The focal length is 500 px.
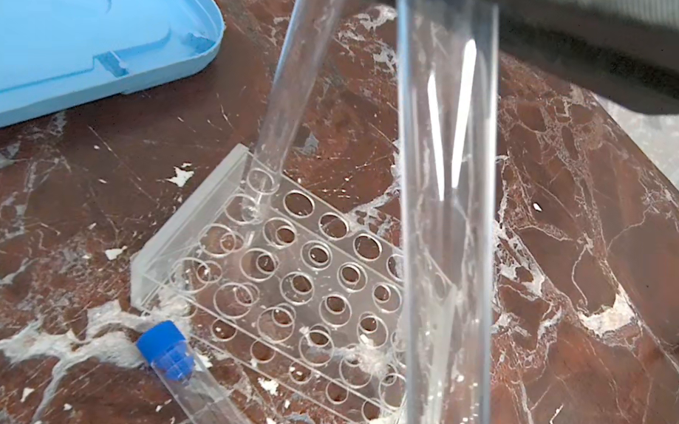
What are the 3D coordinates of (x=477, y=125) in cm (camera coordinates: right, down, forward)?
(2.2, -1.3, 7.5)

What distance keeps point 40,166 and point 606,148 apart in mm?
431

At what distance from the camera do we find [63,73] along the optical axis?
283mm

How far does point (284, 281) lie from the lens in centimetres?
26.2

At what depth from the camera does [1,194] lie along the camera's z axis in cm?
24.8

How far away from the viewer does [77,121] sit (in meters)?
0.279

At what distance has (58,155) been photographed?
0.871 ft

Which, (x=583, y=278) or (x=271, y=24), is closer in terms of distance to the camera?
(x=583, y=278)

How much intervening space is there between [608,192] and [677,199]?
10.9 centimetres

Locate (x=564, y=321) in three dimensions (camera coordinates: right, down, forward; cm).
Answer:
(15.2, 6.9, 30.8)

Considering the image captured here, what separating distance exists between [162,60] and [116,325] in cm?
14.6

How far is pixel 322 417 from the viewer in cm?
23.2

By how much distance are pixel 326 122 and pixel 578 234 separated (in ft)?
0.682

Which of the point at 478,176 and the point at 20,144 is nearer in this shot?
the point at 478,176

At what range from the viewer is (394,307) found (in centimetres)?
27.2

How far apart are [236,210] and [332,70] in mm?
137

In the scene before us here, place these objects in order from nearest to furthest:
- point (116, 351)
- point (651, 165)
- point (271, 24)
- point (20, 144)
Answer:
point (116, 351) → point (20, 144) → point (271, 24) → point (651, 165)

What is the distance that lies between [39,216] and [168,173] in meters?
0.056

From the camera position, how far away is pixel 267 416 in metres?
0.226

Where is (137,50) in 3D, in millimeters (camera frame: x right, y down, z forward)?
(-104, -81, 308)

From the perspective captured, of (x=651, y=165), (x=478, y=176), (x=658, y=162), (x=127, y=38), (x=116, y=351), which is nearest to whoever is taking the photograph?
(x=478, y=176)

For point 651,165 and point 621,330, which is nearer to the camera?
point 621,330

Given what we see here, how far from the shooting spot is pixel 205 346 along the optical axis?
0.235 m
